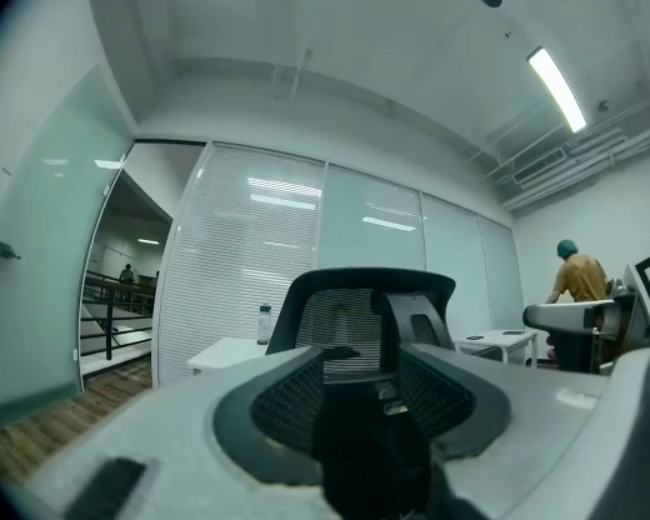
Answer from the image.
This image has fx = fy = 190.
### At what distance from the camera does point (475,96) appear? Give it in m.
1.357 meters

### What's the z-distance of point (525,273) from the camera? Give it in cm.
204.3 centimeters

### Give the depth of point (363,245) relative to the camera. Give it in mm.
1571 millimeters

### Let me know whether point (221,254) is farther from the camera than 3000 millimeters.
no

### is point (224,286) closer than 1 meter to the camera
no

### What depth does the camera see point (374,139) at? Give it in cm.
187.4 centimeters

